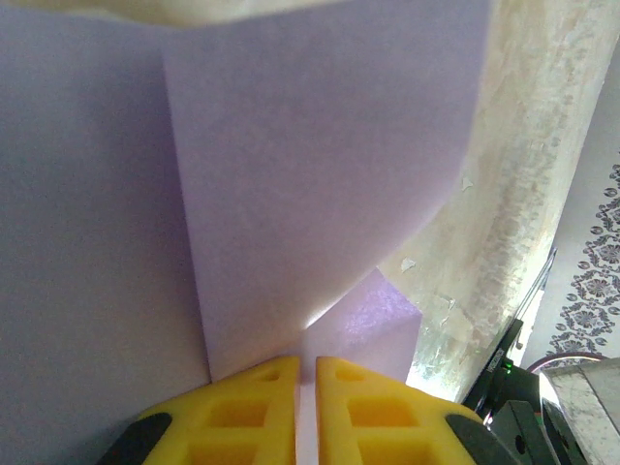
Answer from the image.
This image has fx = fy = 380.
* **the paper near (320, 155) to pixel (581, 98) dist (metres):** 0.391
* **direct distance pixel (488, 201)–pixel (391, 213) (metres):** 0.111
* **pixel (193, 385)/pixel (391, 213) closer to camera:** pixel (193, 385)
